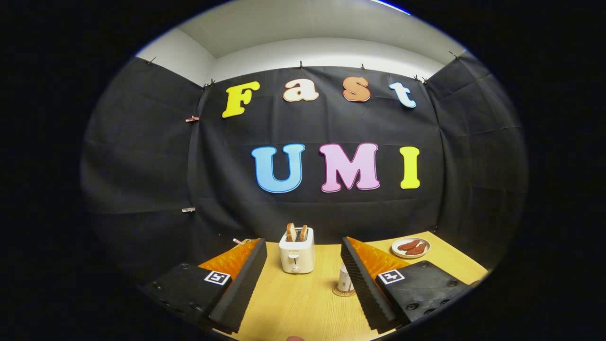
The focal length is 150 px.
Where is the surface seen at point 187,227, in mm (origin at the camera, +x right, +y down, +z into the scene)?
(-846, 406, 785)

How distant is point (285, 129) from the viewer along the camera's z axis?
89.7 centimetres

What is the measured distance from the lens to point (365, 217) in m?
0.854

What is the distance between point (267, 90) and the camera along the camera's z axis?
0.935 metres

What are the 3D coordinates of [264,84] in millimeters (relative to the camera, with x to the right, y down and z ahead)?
(-326, -804, 945)

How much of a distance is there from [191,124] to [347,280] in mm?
1433

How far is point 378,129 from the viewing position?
0.891 metres

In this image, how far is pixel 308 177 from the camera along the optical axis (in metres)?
0.871

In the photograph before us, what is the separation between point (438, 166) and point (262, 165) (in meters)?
1.263

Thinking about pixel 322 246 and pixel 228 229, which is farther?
pixel 228 229

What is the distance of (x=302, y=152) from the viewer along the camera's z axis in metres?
0.882

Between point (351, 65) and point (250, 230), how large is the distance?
1680 millimetres

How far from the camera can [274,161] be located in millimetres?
883

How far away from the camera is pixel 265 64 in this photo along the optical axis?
3.313 ft

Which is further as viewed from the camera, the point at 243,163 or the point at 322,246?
the point at 243,163

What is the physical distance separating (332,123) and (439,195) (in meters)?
1.021
